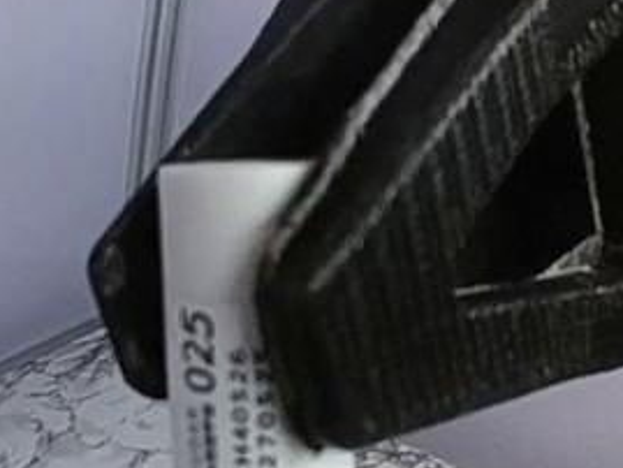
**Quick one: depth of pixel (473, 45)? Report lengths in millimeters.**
67 millimeters

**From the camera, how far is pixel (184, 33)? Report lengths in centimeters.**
81.6 centimeters

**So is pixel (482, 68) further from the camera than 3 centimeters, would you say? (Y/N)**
Y

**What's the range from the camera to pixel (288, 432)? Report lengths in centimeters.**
6.0 centimeters

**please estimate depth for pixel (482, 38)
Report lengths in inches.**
2.6 inches

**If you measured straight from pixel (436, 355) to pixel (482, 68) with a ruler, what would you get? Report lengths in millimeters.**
25 millimeters

